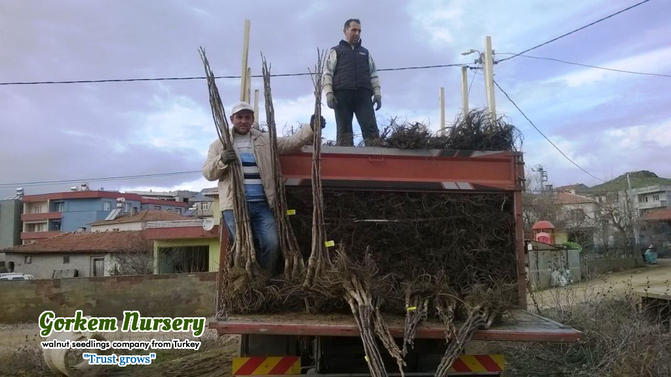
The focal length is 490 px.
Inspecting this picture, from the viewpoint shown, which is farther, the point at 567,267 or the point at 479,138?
the point at 567,267

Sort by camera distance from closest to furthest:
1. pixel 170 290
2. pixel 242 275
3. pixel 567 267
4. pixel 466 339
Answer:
pixel 466 339
pixel 242 275
pixel 170 290
pixel 567 267

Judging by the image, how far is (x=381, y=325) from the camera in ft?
8.73

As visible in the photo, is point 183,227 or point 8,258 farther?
point 8,258

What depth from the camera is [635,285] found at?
13.7 m

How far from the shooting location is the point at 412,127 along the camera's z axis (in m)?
3.81

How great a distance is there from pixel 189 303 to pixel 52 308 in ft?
11.2

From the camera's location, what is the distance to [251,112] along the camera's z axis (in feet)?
12.8

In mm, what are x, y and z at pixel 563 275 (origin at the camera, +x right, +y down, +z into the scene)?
(7423, 2841, 15867)

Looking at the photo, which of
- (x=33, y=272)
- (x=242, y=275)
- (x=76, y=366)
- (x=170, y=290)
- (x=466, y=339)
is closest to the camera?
(x=466, y=339)

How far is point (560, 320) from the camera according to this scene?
591 centimetres

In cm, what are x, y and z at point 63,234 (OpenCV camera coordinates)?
(-1897, 320, 3391)

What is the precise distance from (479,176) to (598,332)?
300 cm

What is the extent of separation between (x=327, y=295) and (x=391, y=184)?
1.00m

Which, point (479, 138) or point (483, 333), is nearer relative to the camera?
point (483, 333)

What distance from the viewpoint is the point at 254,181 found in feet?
12.0

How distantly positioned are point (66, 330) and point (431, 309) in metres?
5.85

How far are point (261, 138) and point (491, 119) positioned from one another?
1820 millimetres

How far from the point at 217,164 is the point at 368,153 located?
1.12 metres

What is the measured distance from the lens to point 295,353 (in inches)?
135

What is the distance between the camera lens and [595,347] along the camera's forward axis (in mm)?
5395

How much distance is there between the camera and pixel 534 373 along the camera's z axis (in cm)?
528

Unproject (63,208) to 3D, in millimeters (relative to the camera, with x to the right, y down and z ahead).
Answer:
(-30816, 2225, 55094)
